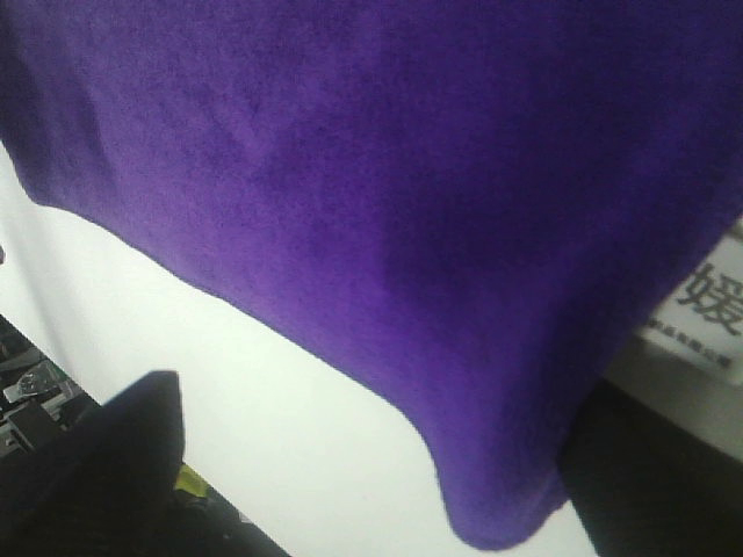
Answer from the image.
Please estimate the fingertips' distance from the small white label.
Answer:
2.5 inches
